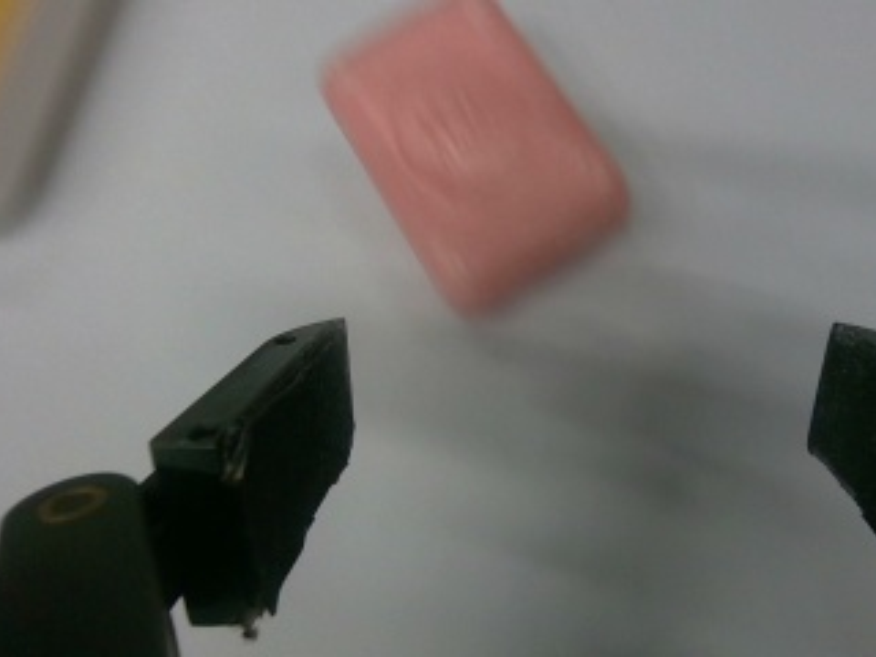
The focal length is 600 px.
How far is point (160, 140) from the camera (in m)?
0.188
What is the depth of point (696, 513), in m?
0.146
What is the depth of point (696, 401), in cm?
15.2
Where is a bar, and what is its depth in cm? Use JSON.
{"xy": [474, 171], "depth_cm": 14.0}
